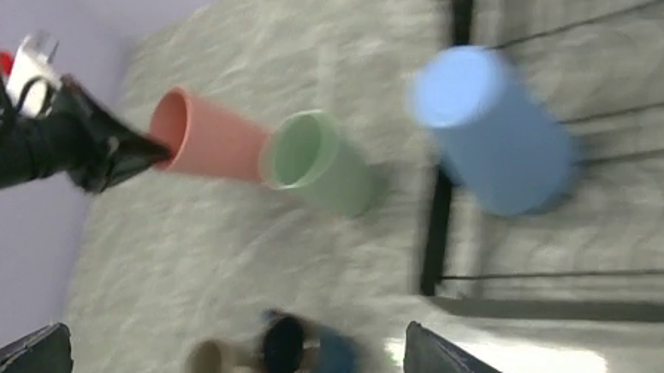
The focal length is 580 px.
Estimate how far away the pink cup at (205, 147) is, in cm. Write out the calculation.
Physical size ≈ 7.2 cm
Opposite edges: (200, 174), (214, 103)
Apparent size = √((214 - 200)² + (174 - 103)²) = 72 px
Depth = focal length · physical size / apparent size = 580 · 7.2 / 72 = 58.0 cm
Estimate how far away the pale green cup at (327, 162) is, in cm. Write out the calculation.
Physical size ≈ 11.2 cm
Opposite edges: (270, 138), (375, 183)
Apparent size = √((375 - 270)² + (183 - 138)²) = 114 px
Depth = focal length · physical size / apparent size = 580 · 11.2 / 114 = 57.0 cm
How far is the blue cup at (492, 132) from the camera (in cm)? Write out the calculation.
Physical size ≈ 7.7 cm
Opposite edges: (446, 171), (533, 99)
Apparent size = √((533 - 446)² + (171 - 99)²) = 113 px
Depth = focal length · physical size / apparent size = 580 · 7.7 / 113 = 39.5 cm
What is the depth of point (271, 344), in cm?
53.1
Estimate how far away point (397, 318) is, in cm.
53.0
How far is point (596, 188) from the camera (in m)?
0.445
